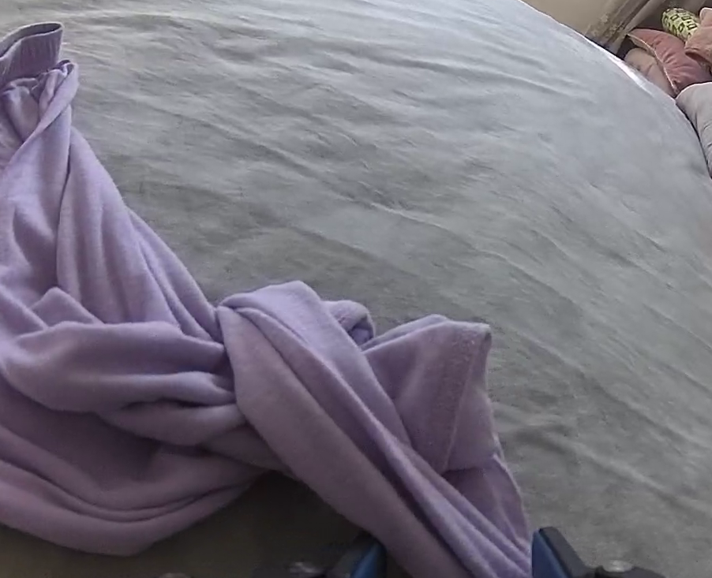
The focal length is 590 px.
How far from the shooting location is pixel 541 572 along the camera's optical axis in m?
0.113

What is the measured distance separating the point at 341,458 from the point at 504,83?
1.896 ft

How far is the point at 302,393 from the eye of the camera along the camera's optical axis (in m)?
0.142

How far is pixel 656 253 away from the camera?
0.467 metres

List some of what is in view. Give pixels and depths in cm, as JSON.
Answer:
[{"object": "bed", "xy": [465, 123], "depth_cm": 47.7}, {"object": "purple trousers", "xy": [94, 352], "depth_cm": 14.8}]

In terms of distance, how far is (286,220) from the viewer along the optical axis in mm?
275

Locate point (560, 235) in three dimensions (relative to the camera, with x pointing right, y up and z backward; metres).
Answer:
(0.141, 0.041, -0.397)

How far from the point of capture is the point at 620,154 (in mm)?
653

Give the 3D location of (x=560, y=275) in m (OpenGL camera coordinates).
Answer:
(0.127, 0.011, -0.356)

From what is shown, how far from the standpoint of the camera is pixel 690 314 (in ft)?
1.359

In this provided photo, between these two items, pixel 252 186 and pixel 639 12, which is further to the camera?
pixel 639 12

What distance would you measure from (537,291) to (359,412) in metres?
0.211

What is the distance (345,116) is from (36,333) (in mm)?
274

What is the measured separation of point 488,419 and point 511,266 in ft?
0.593

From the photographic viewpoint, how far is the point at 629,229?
475 mm

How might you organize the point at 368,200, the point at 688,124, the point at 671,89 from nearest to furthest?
1. the point at 368,200
2. the point at 688,124
3. the point at 671,89

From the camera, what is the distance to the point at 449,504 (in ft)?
0.460

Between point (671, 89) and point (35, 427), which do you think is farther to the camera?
point (671, 89)
